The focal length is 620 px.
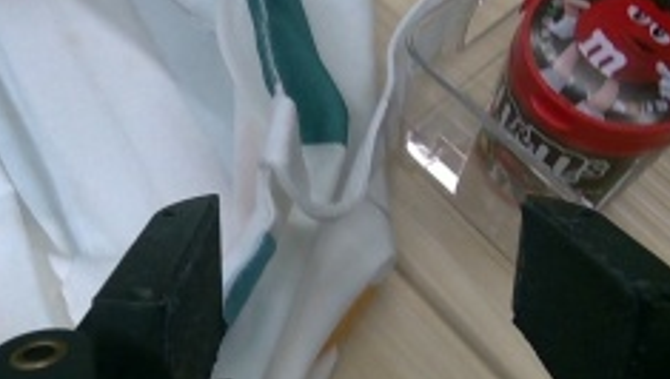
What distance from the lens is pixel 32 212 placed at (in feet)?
0.838

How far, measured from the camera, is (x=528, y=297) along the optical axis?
3.79 inches

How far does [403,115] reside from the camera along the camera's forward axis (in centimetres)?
27.8

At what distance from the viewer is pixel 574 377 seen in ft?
0.276

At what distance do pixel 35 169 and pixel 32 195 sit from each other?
14mm

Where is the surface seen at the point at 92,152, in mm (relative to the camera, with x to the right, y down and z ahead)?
(-110, -17, 276)

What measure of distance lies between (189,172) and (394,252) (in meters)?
0.099

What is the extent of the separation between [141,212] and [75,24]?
112 mm

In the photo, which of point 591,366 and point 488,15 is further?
point 488,15

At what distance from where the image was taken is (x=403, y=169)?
27.3 cm

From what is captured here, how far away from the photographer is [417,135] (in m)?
0.279

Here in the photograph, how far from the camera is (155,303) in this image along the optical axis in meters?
0.068

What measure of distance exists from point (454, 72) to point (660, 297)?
0.230 m

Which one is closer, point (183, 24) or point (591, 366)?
point (591, 366)

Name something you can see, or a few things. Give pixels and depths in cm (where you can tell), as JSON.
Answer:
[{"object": "red lid", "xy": [614, 61], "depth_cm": 19.5}, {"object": "clear plastic tray", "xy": [454, 12]}]

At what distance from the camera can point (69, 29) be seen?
0.305 m

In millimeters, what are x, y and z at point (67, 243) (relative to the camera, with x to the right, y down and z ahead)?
(-111, 23, 253)

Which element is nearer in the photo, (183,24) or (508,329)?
(508,329)
